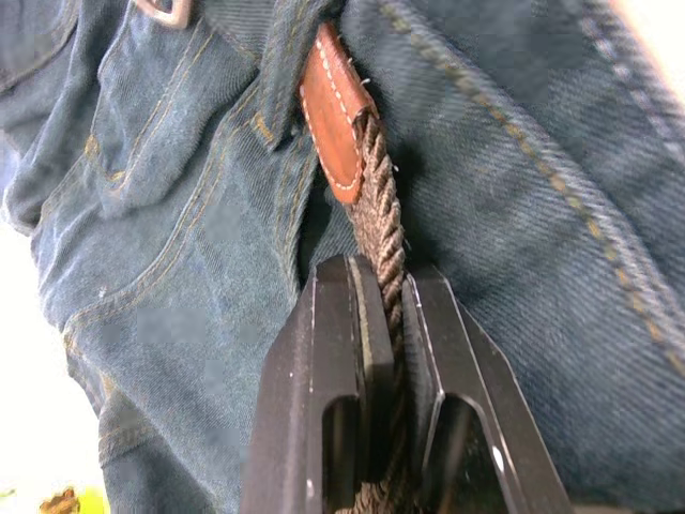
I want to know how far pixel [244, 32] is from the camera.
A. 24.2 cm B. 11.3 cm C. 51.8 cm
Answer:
B
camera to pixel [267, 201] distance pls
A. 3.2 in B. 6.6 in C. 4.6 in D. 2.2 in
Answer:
C
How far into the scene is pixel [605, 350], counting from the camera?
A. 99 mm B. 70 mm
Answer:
B
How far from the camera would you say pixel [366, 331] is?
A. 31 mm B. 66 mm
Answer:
B
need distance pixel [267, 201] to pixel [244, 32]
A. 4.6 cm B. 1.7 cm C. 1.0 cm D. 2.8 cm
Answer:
A
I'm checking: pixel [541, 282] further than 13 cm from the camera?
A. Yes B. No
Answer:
B
